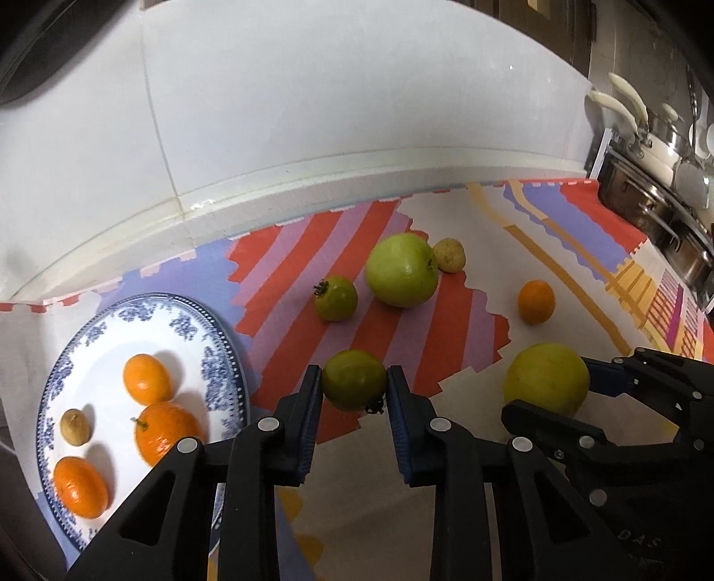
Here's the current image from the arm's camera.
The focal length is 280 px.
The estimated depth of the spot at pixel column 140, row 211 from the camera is 18.4 centimeters.
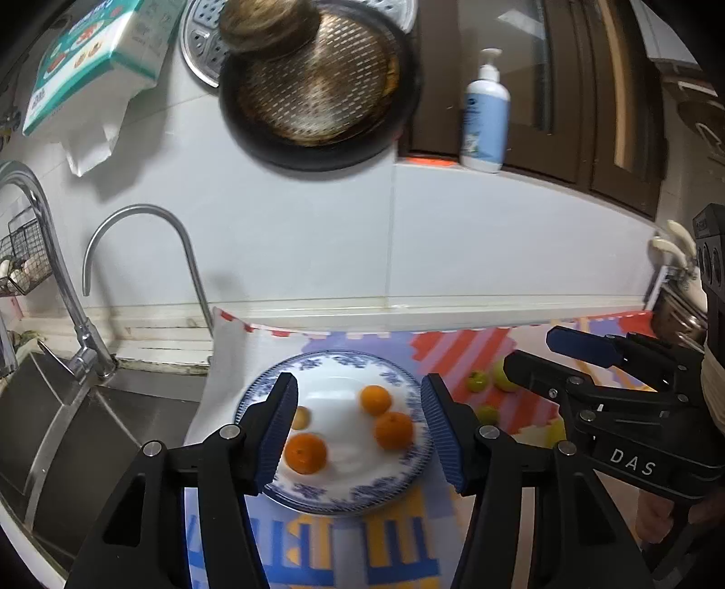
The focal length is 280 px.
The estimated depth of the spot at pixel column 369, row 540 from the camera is 17.6 centimeters.
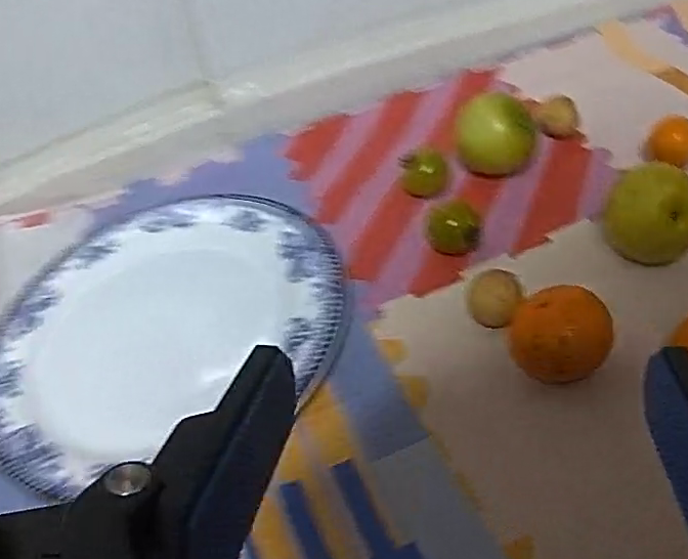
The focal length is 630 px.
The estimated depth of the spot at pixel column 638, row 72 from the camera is 42.5 centimeters.
